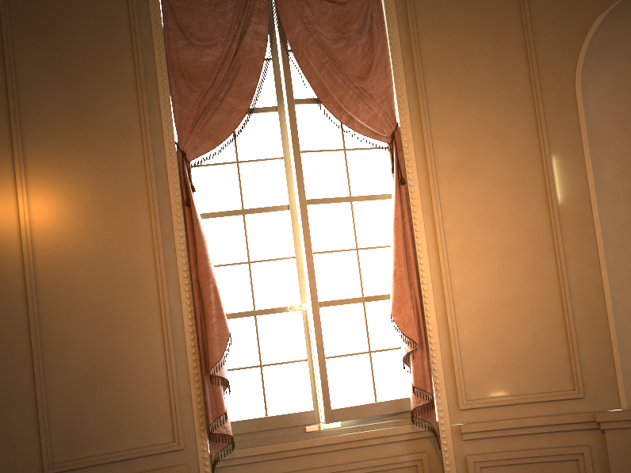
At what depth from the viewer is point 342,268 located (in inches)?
168

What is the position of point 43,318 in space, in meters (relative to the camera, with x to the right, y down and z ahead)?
(-1.40, 0.43, 3.76)

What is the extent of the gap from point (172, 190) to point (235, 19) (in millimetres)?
1098

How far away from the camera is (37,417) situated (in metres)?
3.66

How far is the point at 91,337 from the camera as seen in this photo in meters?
3.83

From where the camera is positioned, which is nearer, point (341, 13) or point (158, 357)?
point (158, 357)

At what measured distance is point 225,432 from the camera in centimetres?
395

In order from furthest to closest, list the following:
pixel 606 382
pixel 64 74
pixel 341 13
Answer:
1. pixel 341 13
2. pixel 64 74
3. pixel 606 382

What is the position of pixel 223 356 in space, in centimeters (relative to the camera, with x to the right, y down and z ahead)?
(-50, 65, 385)

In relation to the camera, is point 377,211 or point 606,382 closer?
point 606,382

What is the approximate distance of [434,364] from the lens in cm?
398

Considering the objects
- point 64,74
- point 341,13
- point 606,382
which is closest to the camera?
point 606,382

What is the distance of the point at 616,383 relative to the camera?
3.66 metres

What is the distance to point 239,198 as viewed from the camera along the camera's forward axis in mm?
4380

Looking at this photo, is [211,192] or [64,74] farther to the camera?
[211,192]

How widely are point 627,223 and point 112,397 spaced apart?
3045mm

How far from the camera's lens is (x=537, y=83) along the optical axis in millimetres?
3964

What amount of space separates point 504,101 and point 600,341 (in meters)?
1.48

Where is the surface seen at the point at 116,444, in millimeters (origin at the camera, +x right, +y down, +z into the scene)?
(-1051, 1109, 3777)

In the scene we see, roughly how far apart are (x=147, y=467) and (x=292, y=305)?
1.23 metres

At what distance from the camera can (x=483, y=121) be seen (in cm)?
408

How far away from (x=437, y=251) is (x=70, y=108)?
2178mm

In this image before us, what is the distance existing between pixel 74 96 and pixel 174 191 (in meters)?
0.72
